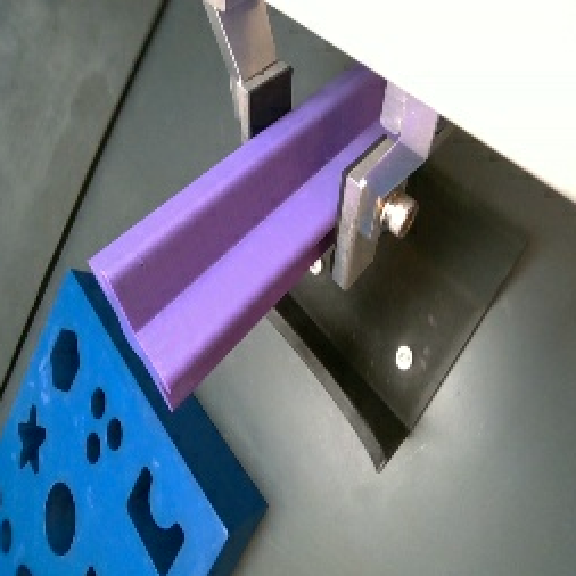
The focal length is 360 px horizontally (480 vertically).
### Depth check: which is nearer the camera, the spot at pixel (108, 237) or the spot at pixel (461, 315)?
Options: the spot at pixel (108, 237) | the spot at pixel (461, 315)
the spot at pixel (461, 315)

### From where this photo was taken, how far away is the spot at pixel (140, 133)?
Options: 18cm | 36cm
36cm

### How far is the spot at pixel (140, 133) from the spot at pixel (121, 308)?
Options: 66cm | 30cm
30cm

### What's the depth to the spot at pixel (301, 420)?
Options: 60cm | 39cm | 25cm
25cm

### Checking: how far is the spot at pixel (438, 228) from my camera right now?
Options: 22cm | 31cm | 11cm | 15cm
22cm

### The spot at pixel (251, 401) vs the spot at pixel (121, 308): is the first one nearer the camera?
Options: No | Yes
No

